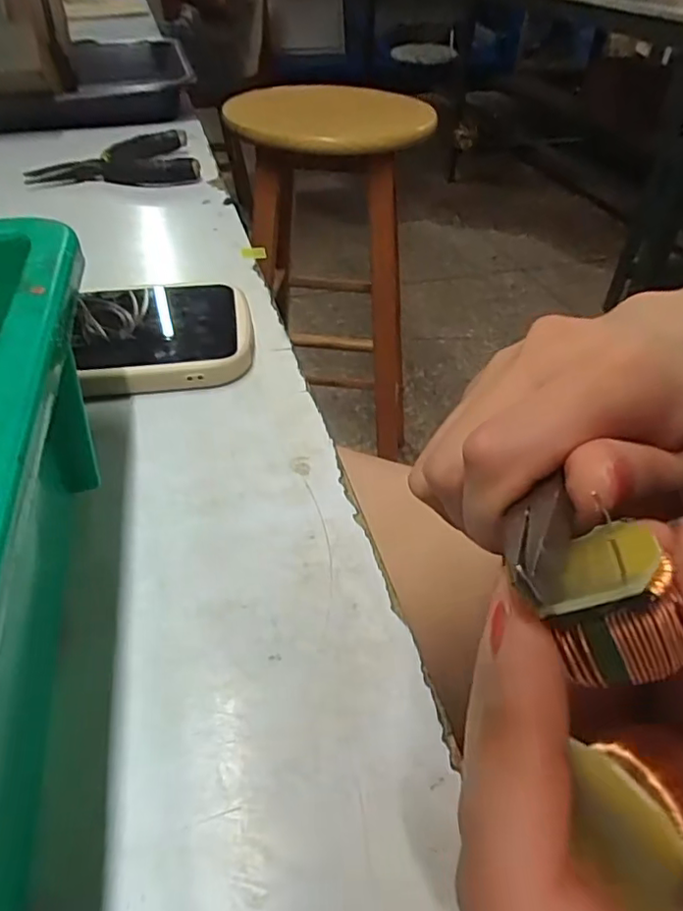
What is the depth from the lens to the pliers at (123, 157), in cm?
46.6
